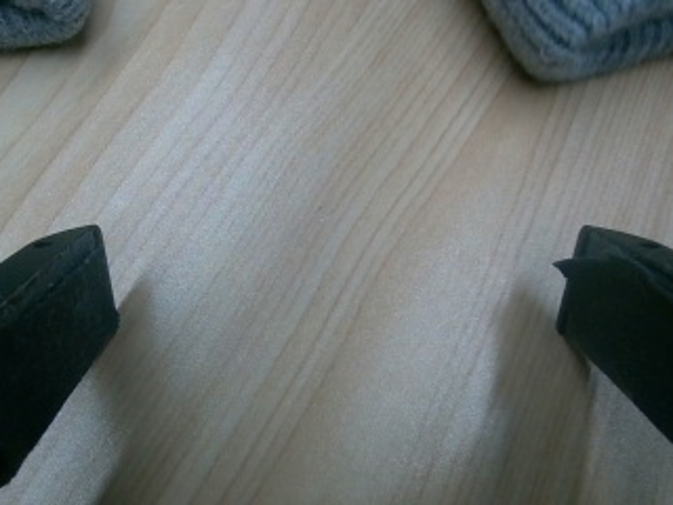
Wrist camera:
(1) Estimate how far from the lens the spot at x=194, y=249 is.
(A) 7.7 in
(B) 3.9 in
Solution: (B) 3.9 in
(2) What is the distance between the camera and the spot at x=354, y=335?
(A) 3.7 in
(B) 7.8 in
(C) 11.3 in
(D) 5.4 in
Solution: (A) 3.7 in
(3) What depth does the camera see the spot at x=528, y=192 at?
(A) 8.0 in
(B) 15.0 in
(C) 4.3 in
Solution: (C) 4.3 in
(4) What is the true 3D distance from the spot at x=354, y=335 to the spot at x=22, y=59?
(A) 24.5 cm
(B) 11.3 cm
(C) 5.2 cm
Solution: (B) 11.3 cm
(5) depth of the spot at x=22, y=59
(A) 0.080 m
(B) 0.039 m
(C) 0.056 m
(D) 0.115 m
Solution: (D) 0.115 m
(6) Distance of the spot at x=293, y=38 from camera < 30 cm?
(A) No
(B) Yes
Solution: (B) Yes
